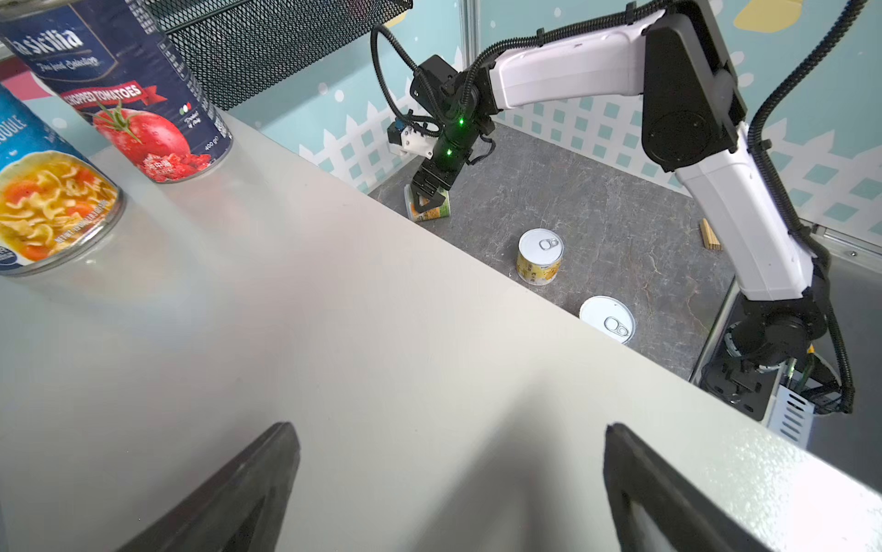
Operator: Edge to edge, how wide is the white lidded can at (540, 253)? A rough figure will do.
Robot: Roughly 3 inches
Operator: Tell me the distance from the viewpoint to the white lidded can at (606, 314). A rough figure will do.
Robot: Roughly 18 inches
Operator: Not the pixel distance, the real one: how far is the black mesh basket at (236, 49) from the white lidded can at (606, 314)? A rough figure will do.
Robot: Roughly 22 inches
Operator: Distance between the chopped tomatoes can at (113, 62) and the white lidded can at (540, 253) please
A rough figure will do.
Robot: Roughly 20 inches
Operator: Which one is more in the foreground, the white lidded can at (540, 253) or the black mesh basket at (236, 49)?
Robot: The black mesh basket
